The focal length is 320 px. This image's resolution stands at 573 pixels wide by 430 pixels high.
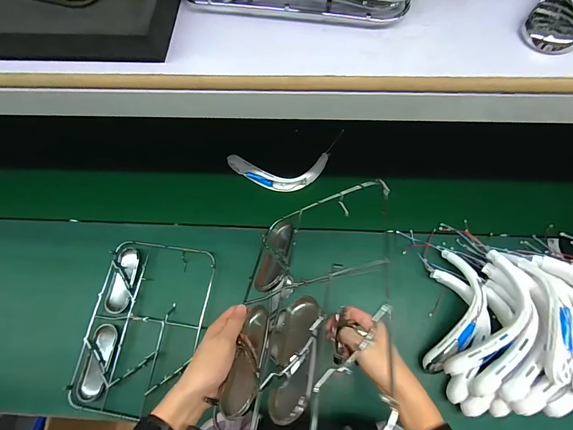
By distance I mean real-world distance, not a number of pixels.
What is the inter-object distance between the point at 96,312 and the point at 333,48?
68.0 centimetres

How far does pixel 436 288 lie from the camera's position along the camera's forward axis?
65.8 cm

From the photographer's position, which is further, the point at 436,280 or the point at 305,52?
the point at 436,280

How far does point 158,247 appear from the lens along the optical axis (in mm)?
711

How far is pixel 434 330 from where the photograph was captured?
637mm

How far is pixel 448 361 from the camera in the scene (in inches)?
22.48

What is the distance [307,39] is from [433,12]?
129 mm

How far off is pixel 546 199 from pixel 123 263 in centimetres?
94.9

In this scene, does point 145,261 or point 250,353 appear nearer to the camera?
point 250,353

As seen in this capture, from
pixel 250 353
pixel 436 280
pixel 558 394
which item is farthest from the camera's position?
pixel 436 280

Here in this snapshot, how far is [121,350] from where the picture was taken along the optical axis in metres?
0.64

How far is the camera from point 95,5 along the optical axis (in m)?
0.32

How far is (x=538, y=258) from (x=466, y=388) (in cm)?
28.4

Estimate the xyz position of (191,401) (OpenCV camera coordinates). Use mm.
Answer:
(-111, 217, 370)

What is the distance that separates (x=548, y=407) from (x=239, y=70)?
68.3cm

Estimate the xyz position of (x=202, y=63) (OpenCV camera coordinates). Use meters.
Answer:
(-0.082, -0.146, 0.307)

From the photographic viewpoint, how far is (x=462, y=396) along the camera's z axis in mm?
565

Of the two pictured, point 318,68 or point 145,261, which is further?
point 145,261

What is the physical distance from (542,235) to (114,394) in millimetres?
971

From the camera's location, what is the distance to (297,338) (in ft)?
1.25

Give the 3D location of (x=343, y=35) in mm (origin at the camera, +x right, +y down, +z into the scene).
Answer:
(56, -176, 312)

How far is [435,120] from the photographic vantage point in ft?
2.43

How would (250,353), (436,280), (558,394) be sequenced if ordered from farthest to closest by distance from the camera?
1. (436,280)
2. (558,394)
3. (250,353)
